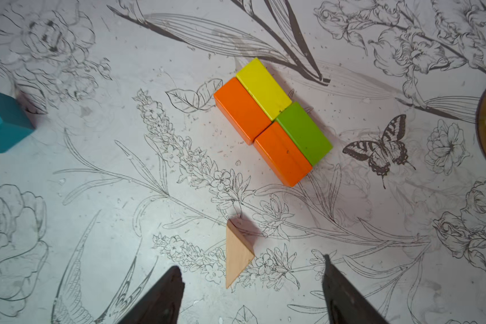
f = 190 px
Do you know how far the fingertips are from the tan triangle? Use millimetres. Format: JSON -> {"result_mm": 99}
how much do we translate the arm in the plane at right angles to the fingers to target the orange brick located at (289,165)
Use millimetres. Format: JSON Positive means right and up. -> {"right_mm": 37, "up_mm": 1}
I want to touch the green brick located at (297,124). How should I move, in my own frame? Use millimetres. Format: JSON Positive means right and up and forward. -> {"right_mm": 46, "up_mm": 36, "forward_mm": 136}
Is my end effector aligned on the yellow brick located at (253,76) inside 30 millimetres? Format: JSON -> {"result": false}
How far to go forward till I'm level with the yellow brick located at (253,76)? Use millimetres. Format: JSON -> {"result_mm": 156}
